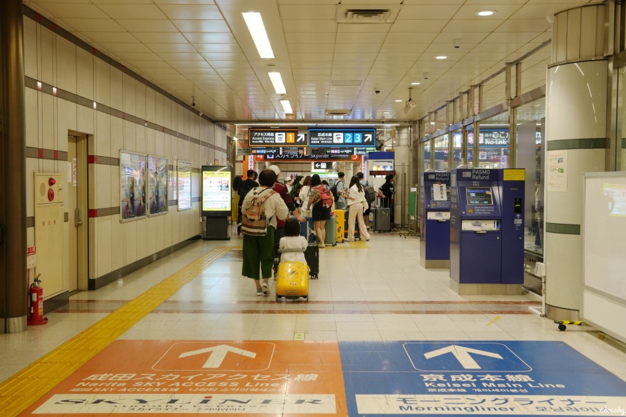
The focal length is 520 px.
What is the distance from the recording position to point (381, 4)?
5.45 m

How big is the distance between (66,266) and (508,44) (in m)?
6.33

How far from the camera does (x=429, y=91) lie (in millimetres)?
10555

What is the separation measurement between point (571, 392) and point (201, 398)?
256 cm

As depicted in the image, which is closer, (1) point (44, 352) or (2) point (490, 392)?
(2) point (490, 392)

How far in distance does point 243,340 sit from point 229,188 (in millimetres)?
8831

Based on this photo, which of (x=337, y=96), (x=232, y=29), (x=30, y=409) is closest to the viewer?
(x=30, y=409)

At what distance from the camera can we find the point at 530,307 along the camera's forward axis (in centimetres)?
612

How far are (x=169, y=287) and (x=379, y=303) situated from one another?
300cm

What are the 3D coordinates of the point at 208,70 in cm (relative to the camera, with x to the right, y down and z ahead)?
(-170, -226, 855)

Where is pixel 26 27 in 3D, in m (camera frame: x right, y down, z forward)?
(-2.98, -1.88, 5.43)

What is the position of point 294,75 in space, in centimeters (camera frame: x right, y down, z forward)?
(-32, -229, 895)

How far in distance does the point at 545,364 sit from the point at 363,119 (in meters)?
11.8

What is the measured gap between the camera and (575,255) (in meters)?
5.46

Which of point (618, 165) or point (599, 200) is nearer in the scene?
point (599, 200)

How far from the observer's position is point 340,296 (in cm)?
672

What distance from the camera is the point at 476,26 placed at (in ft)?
20.4

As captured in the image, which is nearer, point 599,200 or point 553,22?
point 599,200

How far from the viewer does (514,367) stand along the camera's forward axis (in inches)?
162

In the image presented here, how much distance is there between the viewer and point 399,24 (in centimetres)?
611

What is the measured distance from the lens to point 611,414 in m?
3.27

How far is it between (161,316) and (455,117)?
809cm

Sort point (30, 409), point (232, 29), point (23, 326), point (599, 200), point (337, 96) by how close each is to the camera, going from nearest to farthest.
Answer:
point (30, 409) → point (599, 200) → point (23, 326) → point (232, 29) → point (337, 96)
